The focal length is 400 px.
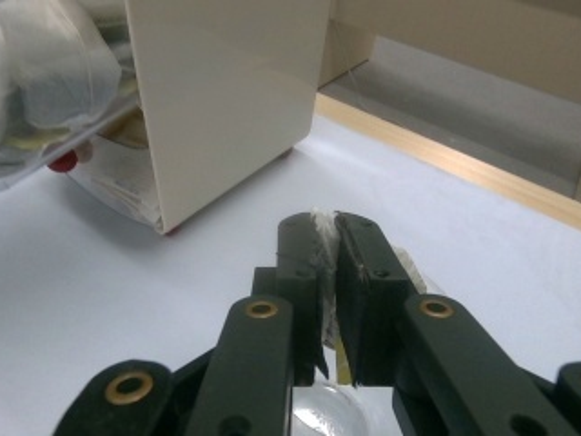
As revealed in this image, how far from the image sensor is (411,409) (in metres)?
0.070

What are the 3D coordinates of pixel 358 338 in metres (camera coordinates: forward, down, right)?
(0.078, 0.024, 0.013)

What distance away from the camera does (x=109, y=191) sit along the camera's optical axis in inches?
9.55

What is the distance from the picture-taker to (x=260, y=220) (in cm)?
28.3

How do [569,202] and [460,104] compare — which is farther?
[460,104]

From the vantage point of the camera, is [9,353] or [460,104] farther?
[460,104]

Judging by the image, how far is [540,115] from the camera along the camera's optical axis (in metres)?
1.916

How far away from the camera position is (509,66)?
1.324 m

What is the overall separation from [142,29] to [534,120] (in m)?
2.139

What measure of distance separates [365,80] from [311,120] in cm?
182.0

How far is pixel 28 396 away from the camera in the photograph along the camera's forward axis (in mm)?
187

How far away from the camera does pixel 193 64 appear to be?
0.191 m

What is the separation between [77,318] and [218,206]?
4.61 inches

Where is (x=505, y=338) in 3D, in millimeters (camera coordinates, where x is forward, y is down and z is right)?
(237, 73, 129)

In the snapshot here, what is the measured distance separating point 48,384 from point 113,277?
6.6 cm

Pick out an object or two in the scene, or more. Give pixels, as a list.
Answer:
- small packet (324,220)

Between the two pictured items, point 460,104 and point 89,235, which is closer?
point 89,235

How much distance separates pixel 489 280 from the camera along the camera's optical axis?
0.267 metres
